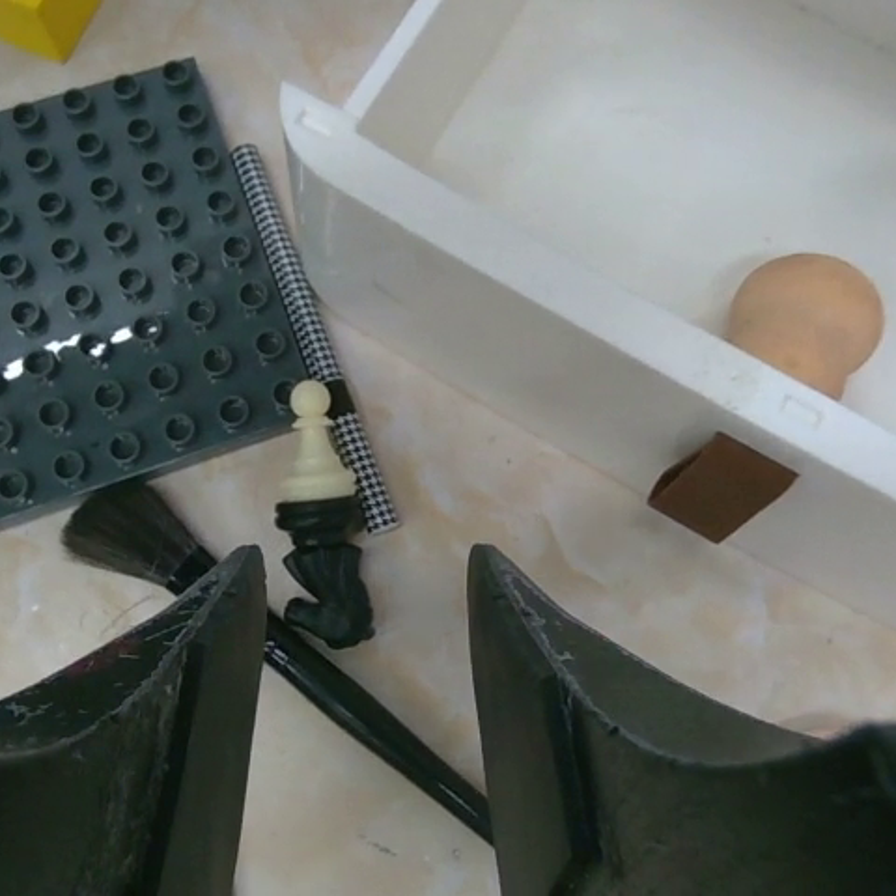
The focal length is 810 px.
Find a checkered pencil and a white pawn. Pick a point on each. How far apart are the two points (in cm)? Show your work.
Checkered pencil: at (316, 336), depth ≈ 23.9 cm
White pawn: at (312, 439), depth ≈ 22.3 cm
Gap across the image ≈ 3.1 cm
Depth gap = 23.9 - 22.3 = 1.6 cm
Straight-line distance = √(gap across the image² + depth gap²) = √(3.1² + 1.6²) = 3.5 cm
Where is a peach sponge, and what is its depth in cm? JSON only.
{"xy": [807, 318], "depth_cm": 20.4}
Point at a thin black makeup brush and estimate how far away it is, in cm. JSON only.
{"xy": [353, 695], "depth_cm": 21.9}
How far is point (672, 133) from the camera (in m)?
0.259
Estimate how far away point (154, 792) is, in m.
0.071
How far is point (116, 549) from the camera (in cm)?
22.2
